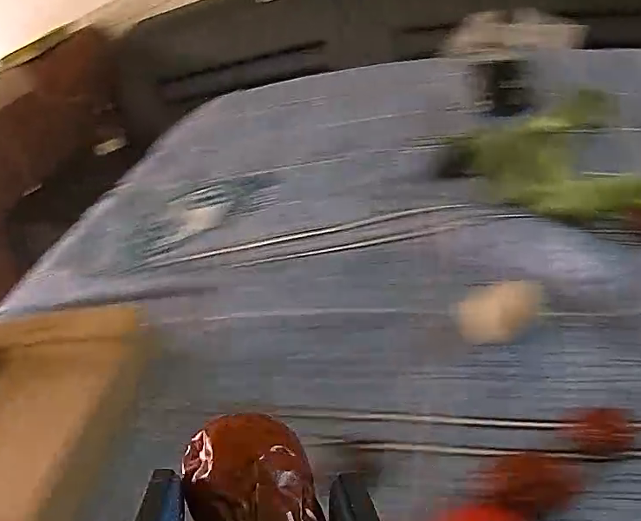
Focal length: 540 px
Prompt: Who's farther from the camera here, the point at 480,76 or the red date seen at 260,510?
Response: The point at 480,76.

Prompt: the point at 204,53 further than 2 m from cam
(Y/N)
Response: N.

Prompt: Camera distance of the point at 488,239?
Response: ~0.315 m.

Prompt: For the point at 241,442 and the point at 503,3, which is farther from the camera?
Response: The point at 503,3.

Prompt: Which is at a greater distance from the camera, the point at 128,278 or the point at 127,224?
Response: The point at 127,224.

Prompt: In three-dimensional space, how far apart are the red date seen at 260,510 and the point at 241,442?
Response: ~0.018 m.

